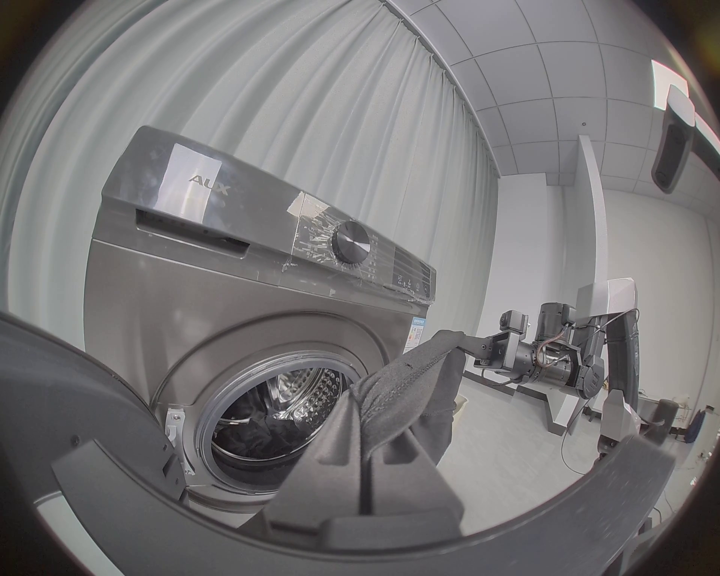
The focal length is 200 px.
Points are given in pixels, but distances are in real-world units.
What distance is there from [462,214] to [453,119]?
90.1cm

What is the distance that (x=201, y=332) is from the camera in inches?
6.64

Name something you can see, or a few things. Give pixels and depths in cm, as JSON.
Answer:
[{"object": "drum", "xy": [254, 435], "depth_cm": 39.2}]

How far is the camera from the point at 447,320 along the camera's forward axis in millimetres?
1509

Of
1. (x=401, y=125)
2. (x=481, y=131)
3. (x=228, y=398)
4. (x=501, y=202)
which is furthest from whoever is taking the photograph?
(x=501, y=202)

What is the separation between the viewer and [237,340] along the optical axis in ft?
0.660

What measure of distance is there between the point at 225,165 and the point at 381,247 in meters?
0.252

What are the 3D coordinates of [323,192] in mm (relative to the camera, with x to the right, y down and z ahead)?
(-140, -366, 704)

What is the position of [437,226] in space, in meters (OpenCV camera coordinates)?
(0.519, -0.399, 1.211)

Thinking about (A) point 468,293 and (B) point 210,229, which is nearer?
(B) point 210,229

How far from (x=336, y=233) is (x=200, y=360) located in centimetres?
22.7

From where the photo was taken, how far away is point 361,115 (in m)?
0.745

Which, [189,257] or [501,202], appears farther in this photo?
[501,202]

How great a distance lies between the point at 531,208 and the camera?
1.953 metres

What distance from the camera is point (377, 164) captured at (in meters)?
0.840

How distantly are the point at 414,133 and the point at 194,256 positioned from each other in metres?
1.323

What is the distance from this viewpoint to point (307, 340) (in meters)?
0.271

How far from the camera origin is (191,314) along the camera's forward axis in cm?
15.9
